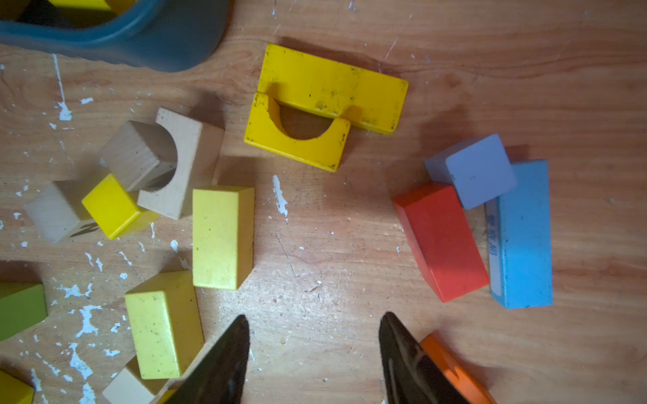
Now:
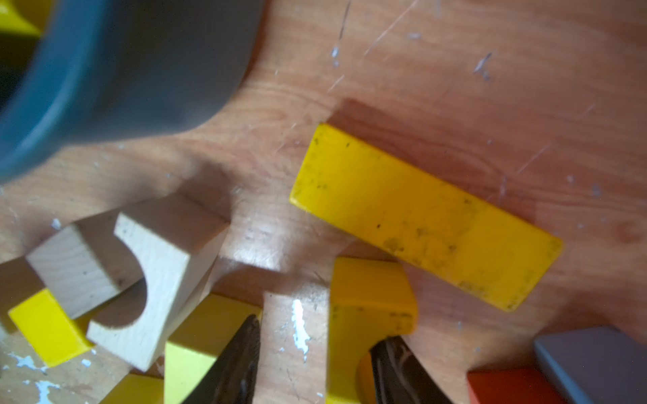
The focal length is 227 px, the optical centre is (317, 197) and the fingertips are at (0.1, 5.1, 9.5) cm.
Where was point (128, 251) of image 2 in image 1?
[165, 132]
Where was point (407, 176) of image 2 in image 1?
[318, 62]
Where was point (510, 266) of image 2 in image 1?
[385, 102]
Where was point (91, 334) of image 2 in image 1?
[140, 200]
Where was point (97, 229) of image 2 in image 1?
[143, 124]
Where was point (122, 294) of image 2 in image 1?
[160, 176]
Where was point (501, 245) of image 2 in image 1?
[377, 90]
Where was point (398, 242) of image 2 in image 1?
[323, 102]
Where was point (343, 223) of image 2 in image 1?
[290, 98]
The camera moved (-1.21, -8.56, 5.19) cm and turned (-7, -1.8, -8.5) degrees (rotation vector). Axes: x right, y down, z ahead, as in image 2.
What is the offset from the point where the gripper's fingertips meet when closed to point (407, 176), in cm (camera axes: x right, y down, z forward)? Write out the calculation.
Same point in image 1: (318, 62)
Lens distortion: small, but non-square pixels can throw off triangulation
Depth ≈ 7.6 cm
Right of the camera = (x - centre x) × depth / focal length = (407 - 317) × 7.6 / 227 = 3.0 cm
Down from the camera = (y - centre y) × depth / focal length = (176 - 197) × 7.6 / 227 = -0.7 cm
From the fingertips = (right, down, depth) - fingertips = (3.0, -0.7, 7.6) - (0.1, 5.1, 9.5) = (2.9, -5.8, -1.9) cm
Between the fingers? no
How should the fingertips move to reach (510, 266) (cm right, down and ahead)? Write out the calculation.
Same point in image 1: (385, 102)
Lens distortion: small, but non-square pixels can throw off triangulation
Depth ≈ 7.7 cm
Right of the camera ≈ 6.6 cm
Down from the camera ≈ 2.2 cm
From the fingertips = (right, down, depth) - fingertips = (6.6, 2.2, 7.7) - (0.1, 5.1, 9.5) = (6.5, -2.9, -1.8) cm
Between the fingers? no
